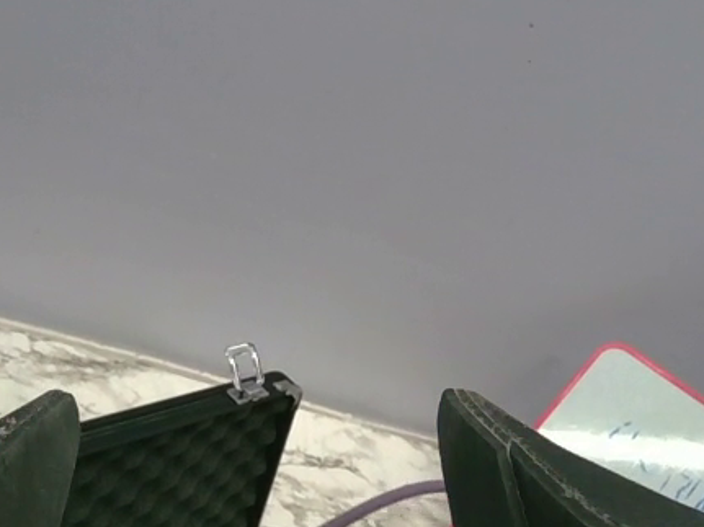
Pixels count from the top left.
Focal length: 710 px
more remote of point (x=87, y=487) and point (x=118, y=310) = Point (x=118, y=310)
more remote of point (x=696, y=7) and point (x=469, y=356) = Point (x=469, y=356)
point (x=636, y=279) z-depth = 81.1 cm
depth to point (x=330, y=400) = 88.0 cm
